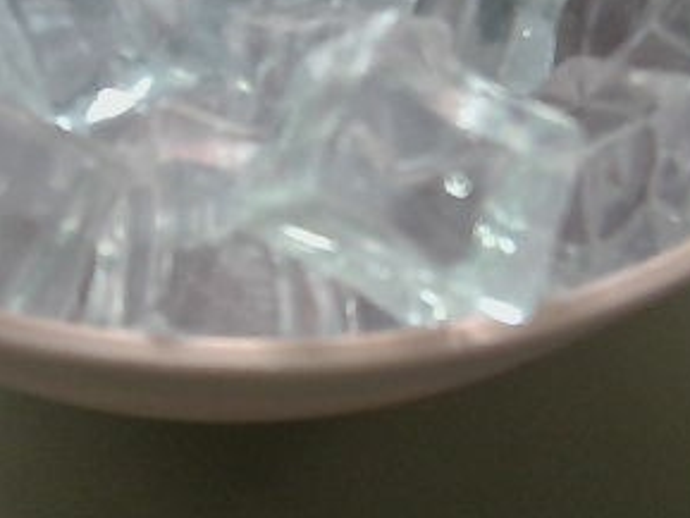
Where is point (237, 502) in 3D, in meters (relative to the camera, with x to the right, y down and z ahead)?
(-0.021, 0.047, 0.221)

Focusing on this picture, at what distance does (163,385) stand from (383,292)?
28 millimetres

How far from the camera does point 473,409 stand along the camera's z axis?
0.229 meters

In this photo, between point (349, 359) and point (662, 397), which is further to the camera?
point (662, 397)

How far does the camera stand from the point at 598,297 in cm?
13.2

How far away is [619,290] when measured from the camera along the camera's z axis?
134mm

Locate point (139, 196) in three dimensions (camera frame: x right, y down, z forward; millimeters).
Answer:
(-26, -8, 139)

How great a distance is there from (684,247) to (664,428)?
10.2cm

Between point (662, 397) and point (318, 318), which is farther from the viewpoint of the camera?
point (662, 397)

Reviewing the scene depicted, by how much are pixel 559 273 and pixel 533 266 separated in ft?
0.051

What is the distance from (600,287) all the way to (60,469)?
128mm

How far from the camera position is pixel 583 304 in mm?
131

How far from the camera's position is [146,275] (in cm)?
13.7

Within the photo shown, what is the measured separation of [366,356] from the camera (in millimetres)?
132

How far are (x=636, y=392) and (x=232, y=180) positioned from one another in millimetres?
122

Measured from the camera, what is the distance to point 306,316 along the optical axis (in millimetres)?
136

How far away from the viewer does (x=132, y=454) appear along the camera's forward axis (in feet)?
0.727

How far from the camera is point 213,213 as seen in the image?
13.9 cm

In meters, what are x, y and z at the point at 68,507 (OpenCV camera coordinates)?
(-0.054, 0.048, 0.218)

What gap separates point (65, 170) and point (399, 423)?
11.0 cm
